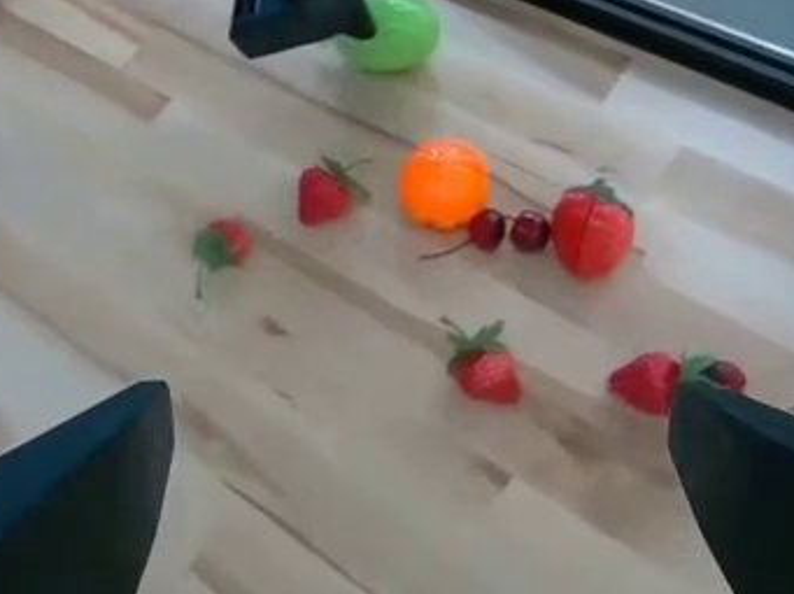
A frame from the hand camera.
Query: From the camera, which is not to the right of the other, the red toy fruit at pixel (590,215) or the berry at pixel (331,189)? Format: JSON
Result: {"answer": "the berry"}
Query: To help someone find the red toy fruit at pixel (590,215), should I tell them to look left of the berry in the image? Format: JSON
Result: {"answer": "no"}
